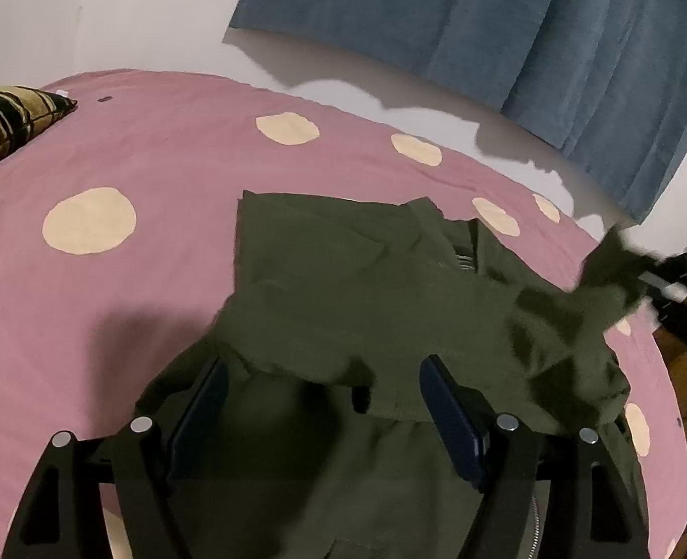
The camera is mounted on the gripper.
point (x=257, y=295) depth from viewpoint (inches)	8.0
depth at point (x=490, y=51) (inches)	20.4
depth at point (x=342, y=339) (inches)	7.9
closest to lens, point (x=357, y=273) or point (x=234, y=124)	point (x=357, y=273)
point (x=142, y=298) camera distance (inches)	7.3
